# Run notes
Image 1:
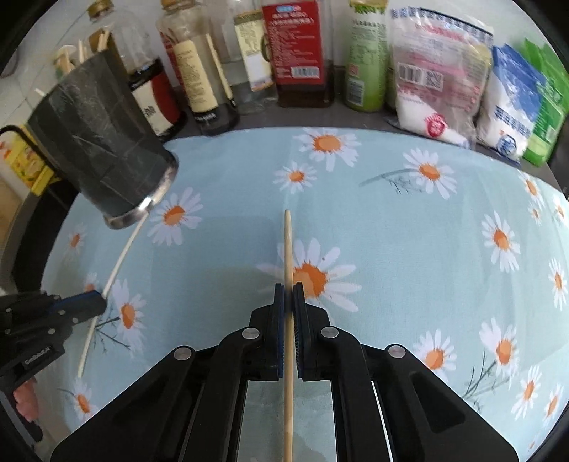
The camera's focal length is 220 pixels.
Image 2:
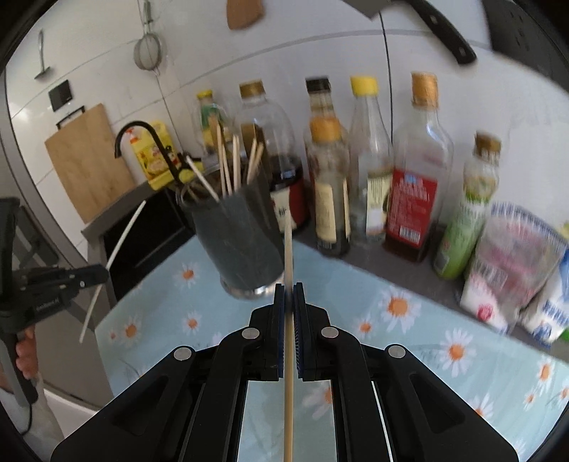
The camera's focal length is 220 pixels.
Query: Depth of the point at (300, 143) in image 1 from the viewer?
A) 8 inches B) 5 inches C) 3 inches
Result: A) 8 inches
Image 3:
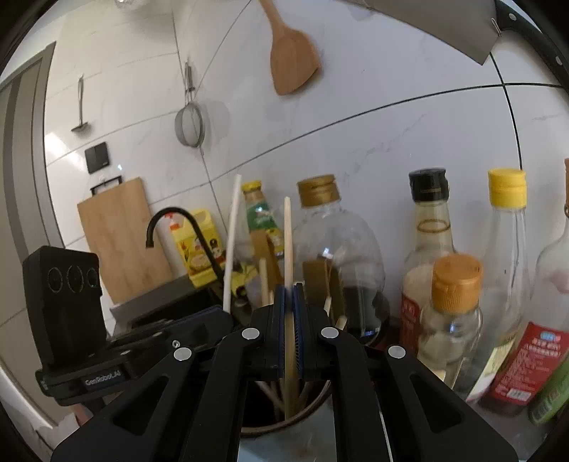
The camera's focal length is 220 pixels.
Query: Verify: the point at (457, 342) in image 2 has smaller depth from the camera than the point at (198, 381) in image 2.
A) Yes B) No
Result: B) No
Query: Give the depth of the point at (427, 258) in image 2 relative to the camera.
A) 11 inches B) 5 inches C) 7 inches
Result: A) 11 inches
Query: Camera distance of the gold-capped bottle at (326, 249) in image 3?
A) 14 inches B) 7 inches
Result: B) 7 inches
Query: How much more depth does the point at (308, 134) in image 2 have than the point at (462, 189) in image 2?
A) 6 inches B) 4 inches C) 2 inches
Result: B) 4 inches
